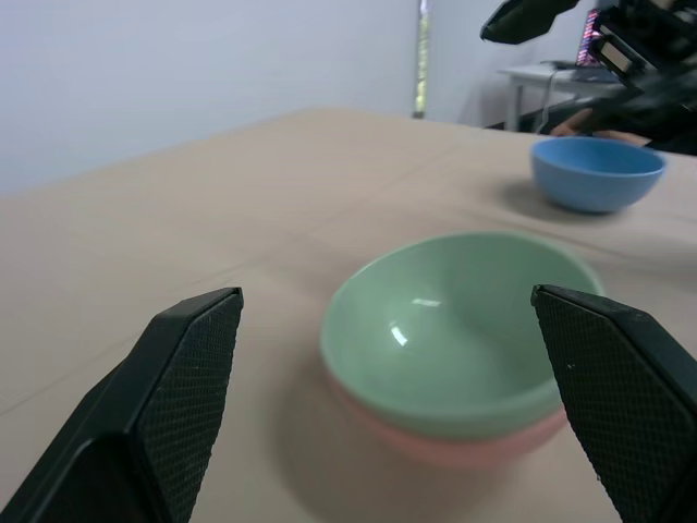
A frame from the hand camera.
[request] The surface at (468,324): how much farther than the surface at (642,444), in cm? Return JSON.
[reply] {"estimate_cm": 18.9}
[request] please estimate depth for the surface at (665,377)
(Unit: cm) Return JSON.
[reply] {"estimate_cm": 6.2}
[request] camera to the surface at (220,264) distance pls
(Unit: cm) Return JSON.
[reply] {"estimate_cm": 39.1}
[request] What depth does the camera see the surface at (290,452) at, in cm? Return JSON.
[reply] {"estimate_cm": 21.7}
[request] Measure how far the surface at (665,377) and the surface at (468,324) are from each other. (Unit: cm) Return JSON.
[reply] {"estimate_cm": 19.4}
